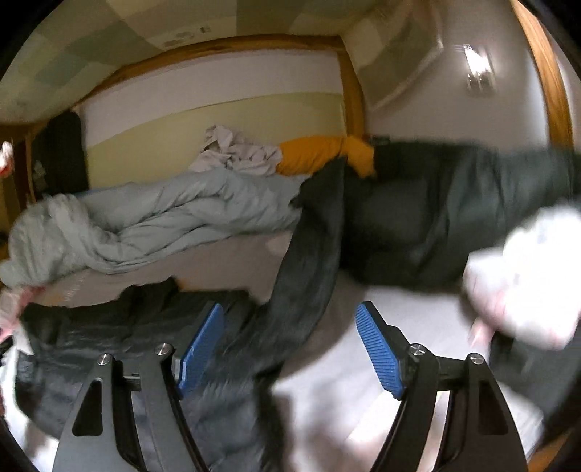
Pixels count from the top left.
The spot at pixel (x=180, y=157) has a depth from the camera of 92.2 centimeters.
The camera is separated from the spot at pixel (x=419, y=98) by 58.2 centimeters.
The camera sees the spot at pixel (x=250, y=251) at a depth of 63.6 centimeters.
By my estimate, the spot at pixel (x=192, y=112) is 85.5 centimeters from the camera.
Looking at the spot at pixel (x=246, y=202) and the spot at pixel (x=189, y=381), the camera sits closer to the spot at pixel (x=189, y=381).
The depth at the spot at pixel (x=291, y=232) is 71.5 centimeters.
A straight line from the spot at pixel (x=180, y=157) to the spot at pixel (x=192, y=112) would be 22.8 centimeters long.
